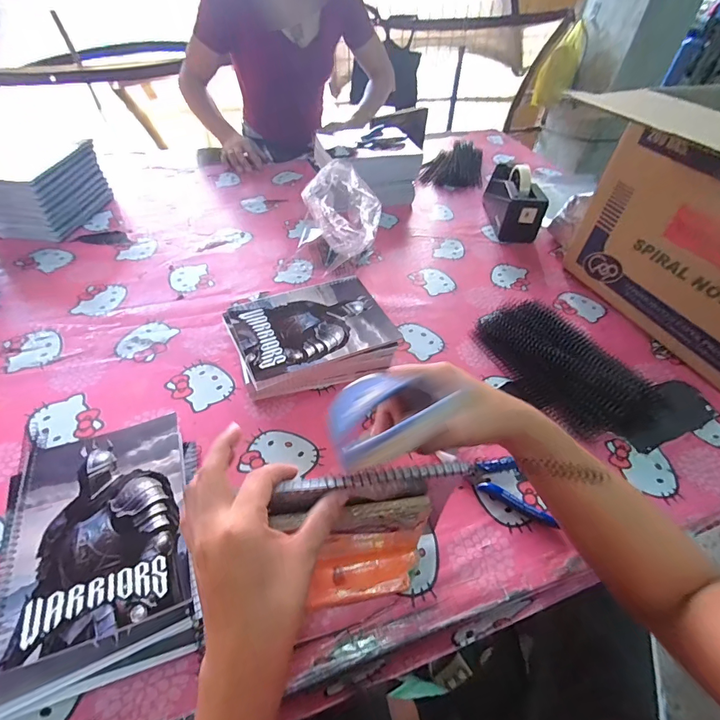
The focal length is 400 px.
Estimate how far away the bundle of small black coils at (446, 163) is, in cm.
109.5
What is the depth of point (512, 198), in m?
0.817
